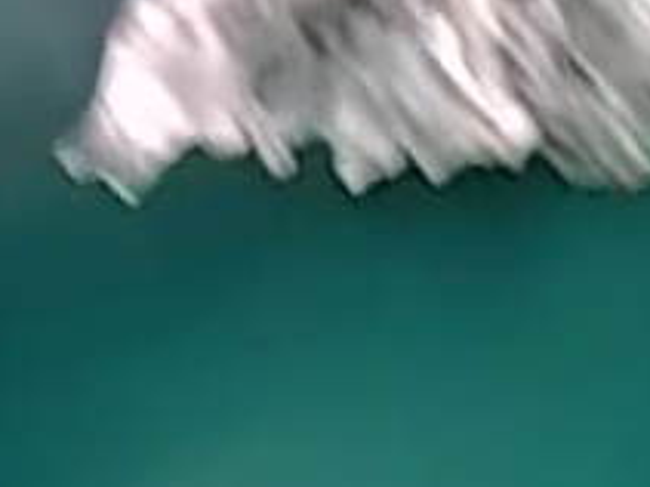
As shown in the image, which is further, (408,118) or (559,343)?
(559,343)

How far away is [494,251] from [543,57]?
106mm

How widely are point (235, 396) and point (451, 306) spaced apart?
50 millimetres

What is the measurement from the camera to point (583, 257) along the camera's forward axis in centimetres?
42.1

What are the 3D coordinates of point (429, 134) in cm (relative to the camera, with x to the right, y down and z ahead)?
(1.7, -1.8, 32.3)

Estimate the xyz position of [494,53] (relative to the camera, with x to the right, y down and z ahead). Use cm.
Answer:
(2.7, -3.0, 31.0)

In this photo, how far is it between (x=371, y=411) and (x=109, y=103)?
0.152 metres

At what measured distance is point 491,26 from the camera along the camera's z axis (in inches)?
12.19

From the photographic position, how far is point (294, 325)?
0.422 m

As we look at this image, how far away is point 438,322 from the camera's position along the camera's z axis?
1.400ft

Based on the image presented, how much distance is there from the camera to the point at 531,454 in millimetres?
445

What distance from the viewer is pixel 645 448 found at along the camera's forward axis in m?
0.448

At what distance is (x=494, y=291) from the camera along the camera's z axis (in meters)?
0.424

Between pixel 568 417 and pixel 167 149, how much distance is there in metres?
0.162

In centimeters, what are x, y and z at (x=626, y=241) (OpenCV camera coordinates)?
(6.4, 0.0, 41.8)

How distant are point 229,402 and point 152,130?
0.131 m

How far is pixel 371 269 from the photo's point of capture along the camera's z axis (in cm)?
41.8

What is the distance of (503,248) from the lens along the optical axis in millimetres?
417

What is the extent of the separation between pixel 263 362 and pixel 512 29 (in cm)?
13.4

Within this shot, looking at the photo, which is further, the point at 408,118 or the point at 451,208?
the point at 451,208
